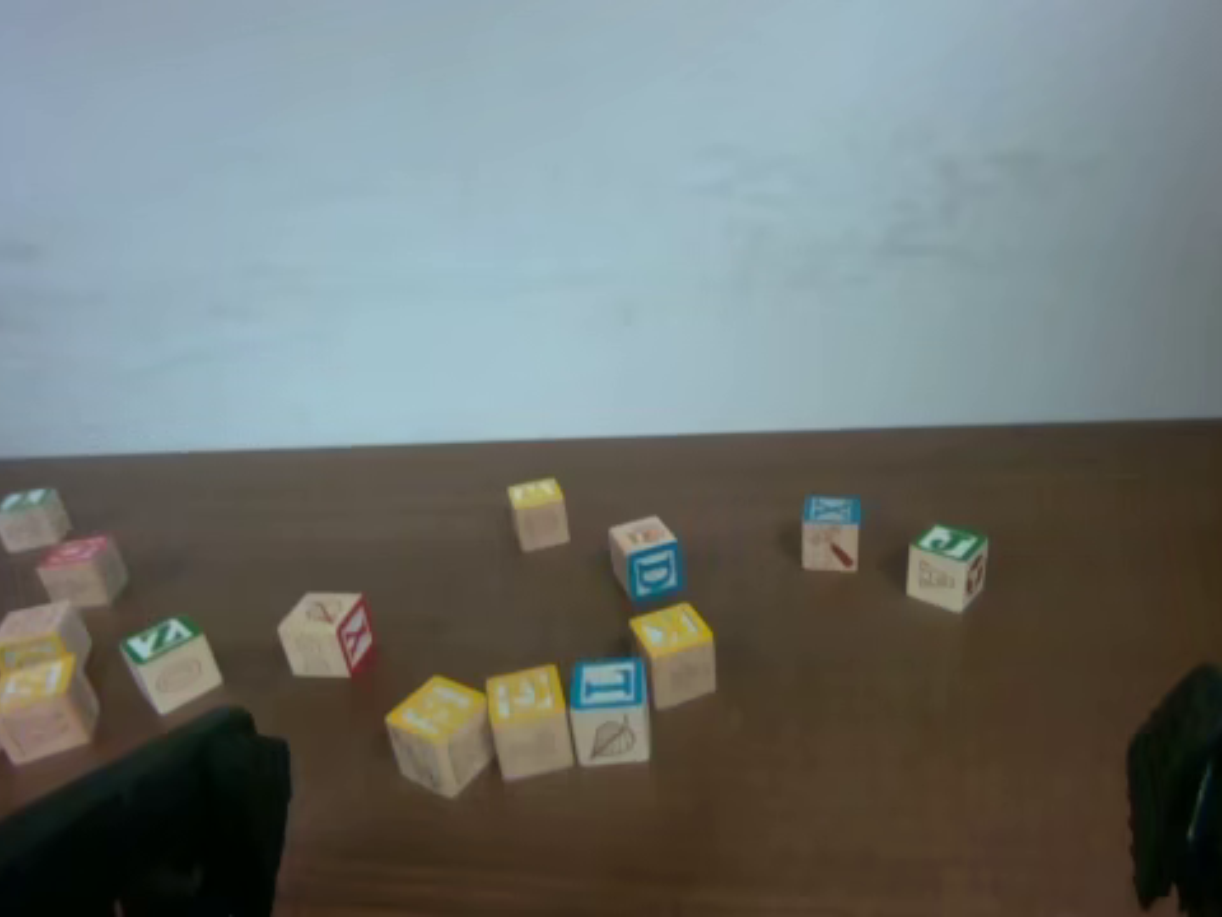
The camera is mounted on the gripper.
Prompt: in this photo, which way does the cube at 673,635 have to slide to end up at the block at 436,724: right or left? Return JSON.
Response: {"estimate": "left"}

Prompt: Is the cube at 673,635 narrow enough relative to a 3 inches gripper opening? Return JSON.
Response: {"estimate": true}

Prompt: Is the width of the block at 436,724 smaller than 1.1 inches? Return JSON.
Response: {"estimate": false}

